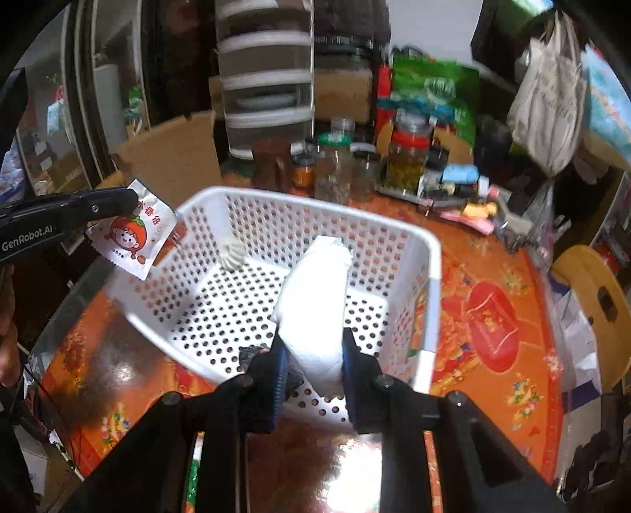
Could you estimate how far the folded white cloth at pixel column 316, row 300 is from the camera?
5.0 inches
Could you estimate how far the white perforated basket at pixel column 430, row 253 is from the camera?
8.5 inches
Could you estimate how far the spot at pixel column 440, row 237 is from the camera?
17.0 inches
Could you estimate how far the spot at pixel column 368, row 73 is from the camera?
25.8 inches
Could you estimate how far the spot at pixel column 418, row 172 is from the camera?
18.8 inches
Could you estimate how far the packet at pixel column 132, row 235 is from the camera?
5.9 inches
